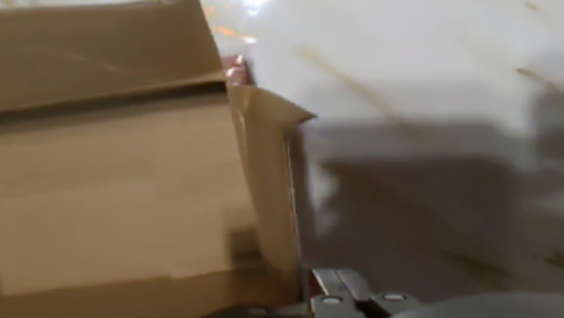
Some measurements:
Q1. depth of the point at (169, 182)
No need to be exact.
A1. 15 inches.

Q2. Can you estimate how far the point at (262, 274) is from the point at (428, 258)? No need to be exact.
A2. 4 inches.

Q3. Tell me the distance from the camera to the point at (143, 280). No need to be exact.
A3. 16 inches.

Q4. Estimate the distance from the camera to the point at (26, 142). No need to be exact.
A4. 15 inches.

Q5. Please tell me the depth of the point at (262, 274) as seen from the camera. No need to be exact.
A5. 15 inches.

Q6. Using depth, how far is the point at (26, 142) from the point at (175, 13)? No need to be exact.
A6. 9 inches.

